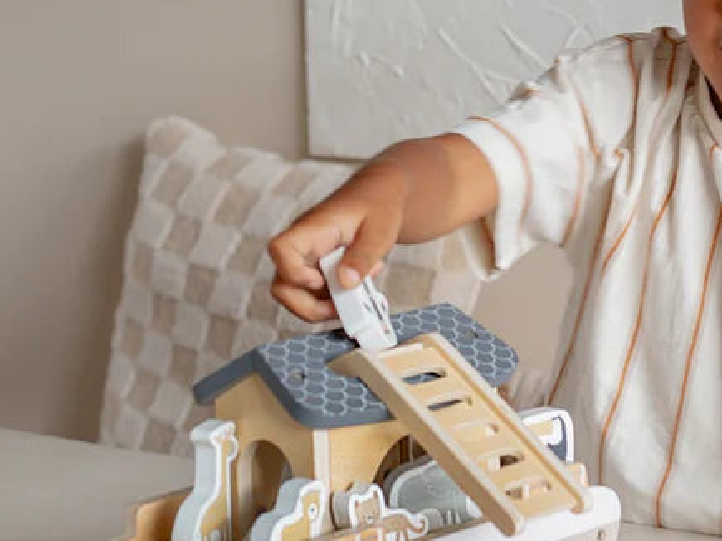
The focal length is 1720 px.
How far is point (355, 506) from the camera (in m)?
0.75
